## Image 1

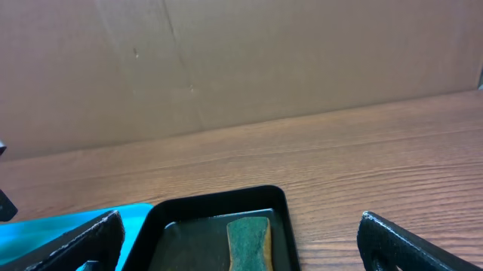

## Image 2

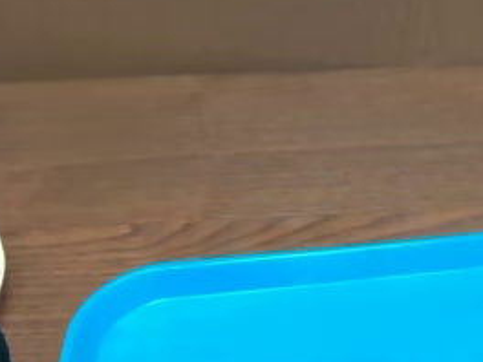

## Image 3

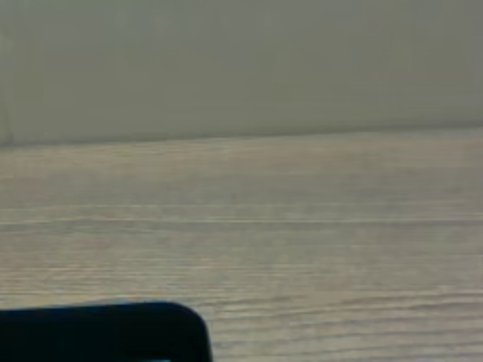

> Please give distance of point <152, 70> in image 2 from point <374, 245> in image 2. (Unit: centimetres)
35.8 centimeters
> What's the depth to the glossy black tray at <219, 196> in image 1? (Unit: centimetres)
34.2 centimeters
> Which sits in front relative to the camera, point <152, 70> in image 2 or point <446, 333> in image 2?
point <446, 333> in image 2
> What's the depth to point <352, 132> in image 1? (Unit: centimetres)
49.7 centimeters
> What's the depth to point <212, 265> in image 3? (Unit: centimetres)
44.0 centimeters
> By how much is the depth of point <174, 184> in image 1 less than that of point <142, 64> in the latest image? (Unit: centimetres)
12.4 centimeters
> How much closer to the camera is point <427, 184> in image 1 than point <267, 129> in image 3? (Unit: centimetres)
29.9 centimeters
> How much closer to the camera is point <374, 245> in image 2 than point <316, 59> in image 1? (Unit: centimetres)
20.6 centimeters
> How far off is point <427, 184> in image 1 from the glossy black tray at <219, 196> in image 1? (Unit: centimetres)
28.5 centimeters
